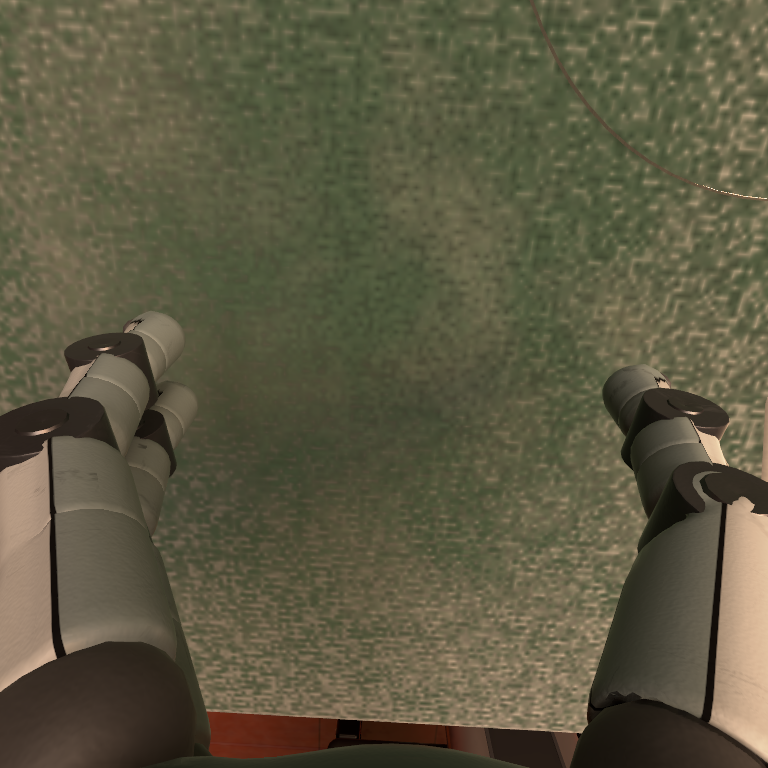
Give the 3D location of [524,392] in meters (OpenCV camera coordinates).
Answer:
(0.064, 0.004, 0.187)

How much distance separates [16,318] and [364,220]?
0.520 feet

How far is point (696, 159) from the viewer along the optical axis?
6.26 inches

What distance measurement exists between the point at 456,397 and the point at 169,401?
0.384 ft

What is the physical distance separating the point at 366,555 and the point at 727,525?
17.4cm

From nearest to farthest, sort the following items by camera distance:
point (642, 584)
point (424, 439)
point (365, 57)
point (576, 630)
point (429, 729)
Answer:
point (642, 584), point (365, 57), point (424, 439), point (576, 630), point (429, 729)

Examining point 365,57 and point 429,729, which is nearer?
point 365,57

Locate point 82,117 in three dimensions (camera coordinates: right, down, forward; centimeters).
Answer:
(-11.6, -10.2, 15.9)

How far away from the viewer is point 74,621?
0.132 ft

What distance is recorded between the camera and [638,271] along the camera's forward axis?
17.1cm

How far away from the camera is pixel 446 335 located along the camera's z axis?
0.18 metres

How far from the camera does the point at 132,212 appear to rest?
0.17 metres

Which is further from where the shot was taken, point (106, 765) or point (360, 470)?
point (360, 470)

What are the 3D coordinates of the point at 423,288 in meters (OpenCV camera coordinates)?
(0.017, -0.040, 0.175)

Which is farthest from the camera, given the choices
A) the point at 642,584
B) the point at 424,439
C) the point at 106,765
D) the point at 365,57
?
the point at 424,439

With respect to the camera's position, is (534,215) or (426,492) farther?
(426,492)

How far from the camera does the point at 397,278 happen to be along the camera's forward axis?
17.4 cm

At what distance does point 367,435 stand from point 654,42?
0.19 metres

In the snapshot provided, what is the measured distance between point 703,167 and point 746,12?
0.162ft

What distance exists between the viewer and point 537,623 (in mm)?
224

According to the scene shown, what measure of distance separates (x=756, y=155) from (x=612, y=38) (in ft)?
0.23

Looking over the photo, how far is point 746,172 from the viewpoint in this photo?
160 mm

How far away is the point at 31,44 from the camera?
15.2 centimetres
